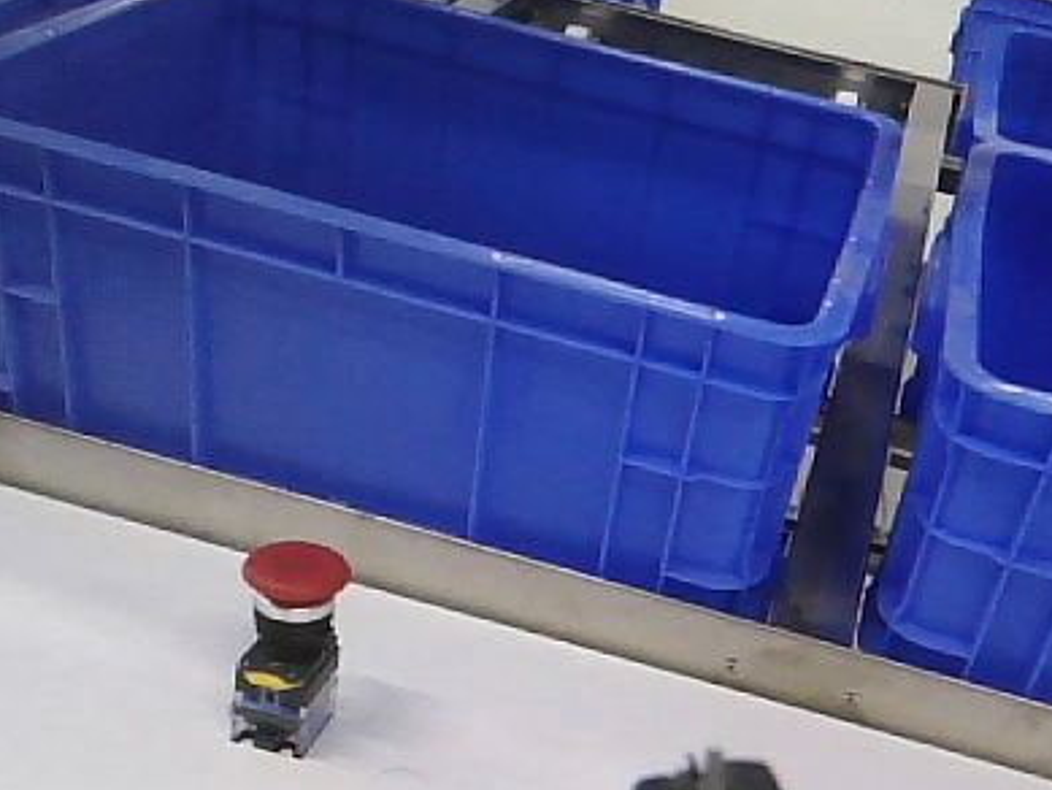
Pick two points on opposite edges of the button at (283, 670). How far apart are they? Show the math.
Real span: about 8.3 cm
Endpoints: (272, 750), (301, 541)
Span in pixels = sqrt((301 - 272)^2 + (750 - 541)^2) = 211 px
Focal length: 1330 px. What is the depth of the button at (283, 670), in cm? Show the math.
Distance = focal length * real span / span in pixels = 1330 * 8.3 / 211 = 52.3 cm
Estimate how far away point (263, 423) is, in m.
0.63
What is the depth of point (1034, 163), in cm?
79.0
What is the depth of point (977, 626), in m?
0.60
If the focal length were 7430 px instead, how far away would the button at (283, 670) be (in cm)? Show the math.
Distance = focal length * real span / span in pixels = 7430 * 8.3 / 211 = 292.3 cm
